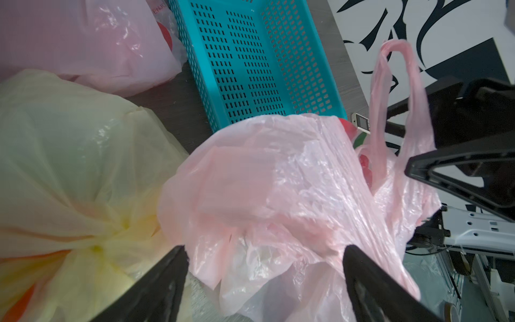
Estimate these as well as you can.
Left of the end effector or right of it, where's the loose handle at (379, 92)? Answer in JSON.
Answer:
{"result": "right"}
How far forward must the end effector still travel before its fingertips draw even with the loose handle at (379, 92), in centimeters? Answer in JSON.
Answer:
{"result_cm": 11.8}
